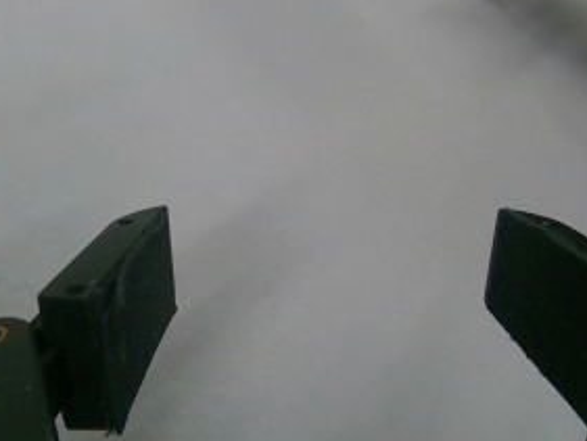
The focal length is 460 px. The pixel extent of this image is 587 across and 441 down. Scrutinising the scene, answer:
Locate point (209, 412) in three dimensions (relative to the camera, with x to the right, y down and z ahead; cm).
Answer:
(-2.5, 5.7, 13.3)

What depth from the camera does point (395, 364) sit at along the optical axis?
0.165 meters

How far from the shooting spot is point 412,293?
0.603 ft

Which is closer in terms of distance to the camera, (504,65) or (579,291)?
(579,291)

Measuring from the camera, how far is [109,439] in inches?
4.70

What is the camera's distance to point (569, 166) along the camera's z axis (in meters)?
0.277

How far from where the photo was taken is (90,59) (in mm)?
176

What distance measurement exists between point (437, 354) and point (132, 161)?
135mm

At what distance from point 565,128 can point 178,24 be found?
0.809 feet

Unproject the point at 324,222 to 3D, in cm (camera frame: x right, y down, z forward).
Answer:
(1.2, 0.1, 18.3)

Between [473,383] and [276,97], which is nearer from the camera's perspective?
[473,383]

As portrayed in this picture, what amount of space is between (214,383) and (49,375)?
81mm

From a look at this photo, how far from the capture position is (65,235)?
0.140 meters

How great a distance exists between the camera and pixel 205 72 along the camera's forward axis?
196mm

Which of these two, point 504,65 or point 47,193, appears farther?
point 504,65

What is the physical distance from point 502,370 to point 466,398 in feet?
0.079

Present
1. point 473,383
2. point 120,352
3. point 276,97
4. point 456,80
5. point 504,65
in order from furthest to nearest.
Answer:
point 504,65 → point 456,80 → point 276,97 → point 473,383 → point 120,352

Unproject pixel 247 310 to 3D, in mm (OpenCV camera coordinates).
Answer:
(-16, 30, 152)

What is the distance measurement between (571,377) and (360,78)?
0.609 feet

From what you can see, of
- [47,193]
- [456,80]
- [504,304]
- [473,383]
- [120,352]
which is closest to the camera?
[120,352]

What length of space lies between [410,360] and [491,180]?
119mm

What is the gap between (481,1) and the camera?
0.337 metres

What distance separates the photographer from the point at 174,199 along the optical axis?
0.530 ft
